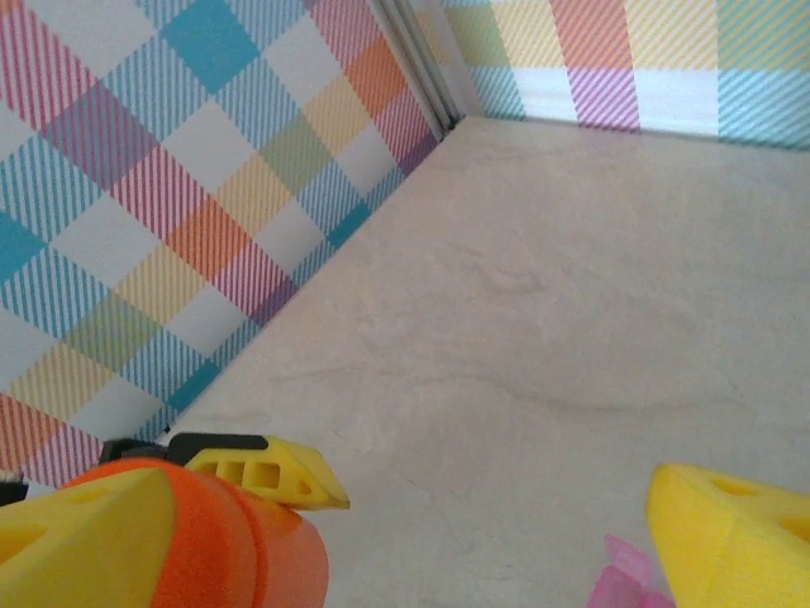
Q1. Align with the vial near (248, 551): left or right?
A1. left

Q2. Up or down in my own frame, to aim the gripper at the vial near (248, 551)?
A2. down

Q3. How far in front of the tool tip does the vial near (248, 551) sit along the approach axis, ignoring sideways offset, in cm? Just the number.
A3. 0.9

